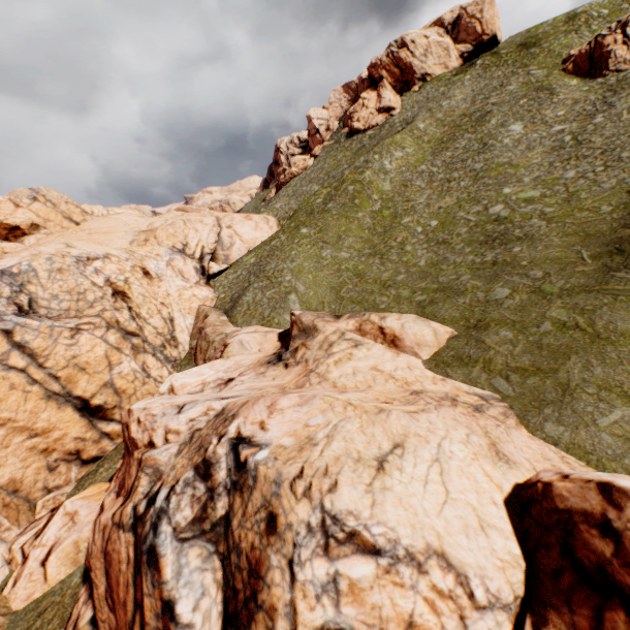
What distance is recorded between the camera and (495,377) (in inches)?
620

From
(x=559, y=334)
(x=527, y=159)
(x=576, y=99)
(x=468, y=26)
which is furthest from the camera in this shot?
(x=468, y=26)

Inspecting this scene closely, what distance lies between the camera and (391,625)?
7438 millimetres

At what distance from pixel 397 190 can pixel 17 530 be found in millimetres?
44856

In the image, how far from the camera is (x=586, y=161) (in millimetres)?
28880

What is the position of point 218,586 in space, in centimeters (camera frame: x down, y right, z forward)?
(782, -279, 968)

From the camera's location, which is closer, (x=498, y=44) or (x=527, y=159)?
(x=527, y=159)

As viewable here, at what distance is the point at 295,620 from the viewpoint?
7729mm

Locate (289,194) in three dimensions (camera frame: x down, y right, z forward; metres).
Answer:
(-25.32, -5.32, 68.93)

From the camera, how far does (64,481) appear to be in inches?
913

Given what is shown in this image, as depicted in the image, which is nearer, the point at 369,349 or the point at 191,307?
the point at 369,349

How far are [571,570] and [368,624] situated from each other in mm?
4503

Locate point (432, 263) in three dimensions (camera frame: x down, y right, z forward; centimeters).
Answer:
(-439, 1002, 2825)

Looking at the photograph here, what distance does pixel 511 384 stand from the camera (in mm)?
15003

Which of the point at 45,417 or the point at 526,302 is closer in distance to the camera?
the point at 526,302

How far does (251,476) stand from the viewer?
9.76 meters

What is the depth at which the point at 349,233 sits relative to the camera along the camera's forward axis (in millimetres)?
37042

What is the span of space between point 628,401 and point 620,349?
272 centimetres

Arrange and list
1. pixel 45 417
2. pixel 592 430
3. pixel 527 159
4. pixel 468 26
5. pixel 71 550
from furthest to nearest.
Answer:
1. pixel 468 26
2. pixel 527 159
3. pixel 45 417
4. pixel 71 550
5. pixel 592 430

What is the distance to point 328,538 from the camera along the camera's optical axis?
8.12 metres

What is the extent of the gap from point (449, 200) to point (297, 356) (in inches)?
1034

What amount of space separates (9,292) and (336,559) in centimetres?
2722

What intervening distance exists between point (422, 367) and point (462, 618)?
482 inches
